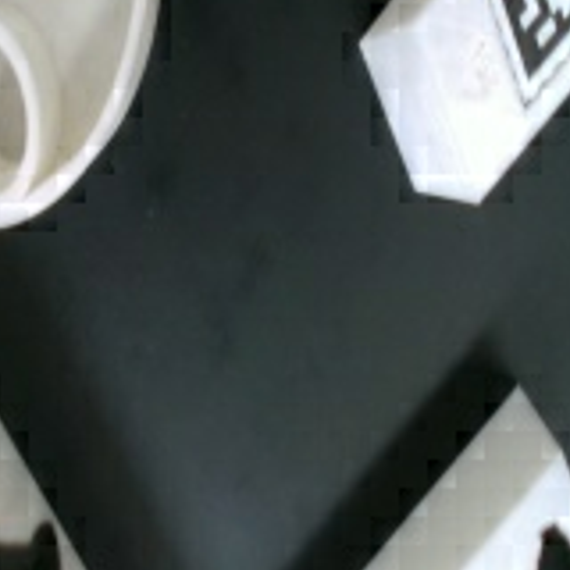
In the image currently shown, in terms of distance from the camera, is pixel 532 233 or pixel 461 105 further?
pixel 532 233

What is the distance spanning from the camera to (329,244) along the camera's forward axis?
0.198m

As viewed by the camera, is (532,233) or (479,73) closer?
(479,73)

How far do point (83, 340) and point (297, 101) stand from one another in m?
0.089

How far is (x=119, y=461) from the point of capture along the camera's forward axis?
8.09 inches

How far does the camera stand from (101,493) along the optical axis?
8.15 inches

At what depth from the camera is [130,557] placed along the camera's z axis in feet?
0.697

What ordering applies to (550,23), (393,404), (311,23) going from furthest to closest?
(393,404)
(311,23)
(550,23)

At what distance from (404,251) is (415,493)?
0.179 feet

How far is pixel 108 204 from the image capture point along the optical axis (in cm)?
18.9

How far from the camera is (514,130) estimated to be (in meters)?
0.160

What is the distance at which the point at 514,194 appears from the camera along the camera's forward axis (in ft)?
0.657

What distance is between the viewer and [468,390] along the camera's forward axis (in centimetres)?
21.2

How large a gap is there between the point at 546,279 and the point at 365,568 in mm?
90

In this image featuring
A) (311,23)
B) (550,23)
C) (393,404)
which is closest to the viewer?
(550,23)

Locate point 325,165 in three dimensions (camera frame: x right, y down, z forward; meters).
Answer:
(0.014, -0.023, 0.193)

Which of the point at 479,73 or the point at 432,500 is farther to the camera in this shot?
the point at 432,500

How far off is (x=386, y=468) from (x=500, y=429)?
0.135 feet

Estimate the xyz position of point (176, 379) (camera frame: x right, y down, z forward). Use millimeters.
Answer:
(-39, 19, 202)

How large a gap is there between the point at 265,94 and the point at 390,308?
0.062m

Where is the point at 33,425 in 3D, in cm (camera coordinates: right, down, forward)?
(-9.1, 2.9, 20.1)

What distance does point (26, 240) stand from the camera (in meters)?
0.189
